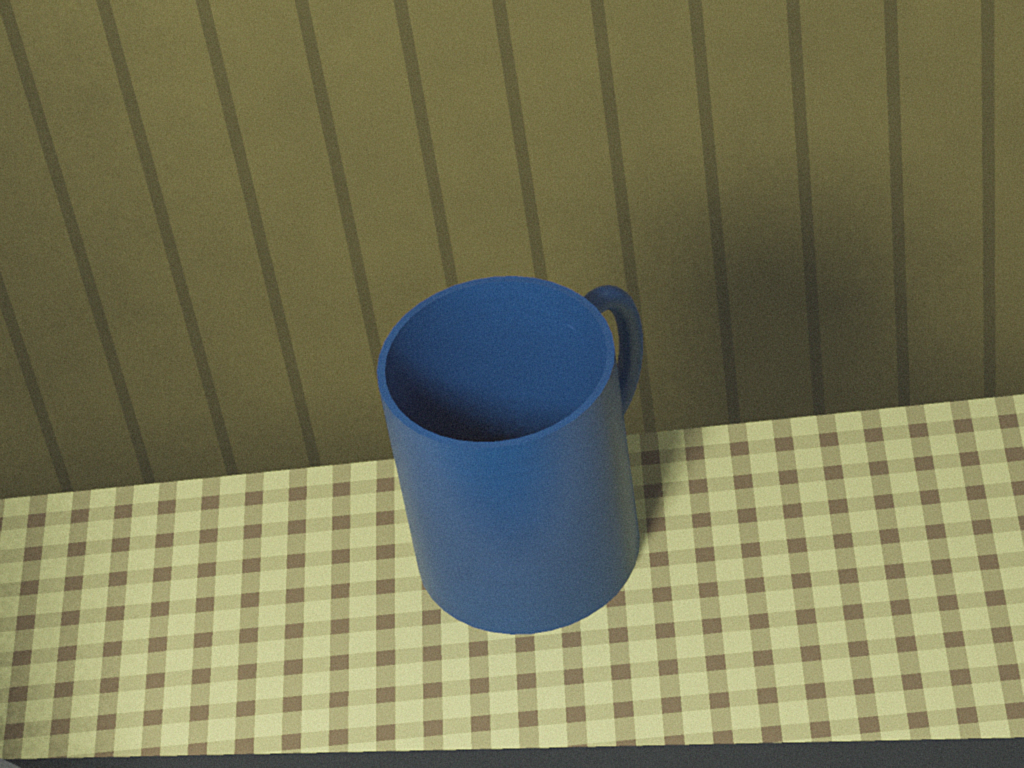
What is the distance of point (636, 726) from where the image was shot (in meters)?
1.161

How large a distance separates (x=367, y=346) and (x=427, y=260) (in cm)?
7.4

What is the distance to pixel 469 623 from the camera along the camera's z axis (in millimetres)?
1204

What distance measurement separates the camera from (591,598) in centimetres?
119.6

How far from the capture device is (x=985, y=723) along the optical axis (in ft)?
3.749

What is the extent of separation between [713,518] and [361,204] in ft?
1.427

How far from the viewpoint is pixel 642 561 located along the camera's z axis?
1218 mm

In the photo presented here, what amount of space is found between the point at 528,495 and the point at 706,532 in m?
0.113

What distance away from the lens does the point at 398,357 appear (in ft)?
3.851

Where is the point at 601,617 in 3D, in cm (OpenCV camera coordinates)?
(3.6, 9.3, 120.1)

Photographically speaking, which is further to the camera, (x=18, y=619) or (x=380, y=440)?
(x=380, y=440)

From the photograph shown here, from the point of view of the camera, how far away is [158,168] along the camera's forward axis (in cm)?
158.2

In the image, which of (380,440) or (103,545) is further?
(380,440)

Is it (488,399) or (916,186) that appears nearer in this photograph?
(488,399)

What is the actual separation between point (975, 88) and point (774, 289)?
0.560 feet

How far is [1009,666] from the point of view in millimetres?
1160

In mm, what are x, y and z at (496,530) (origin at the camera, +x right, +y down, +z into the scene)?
(-6, 56, 1154)
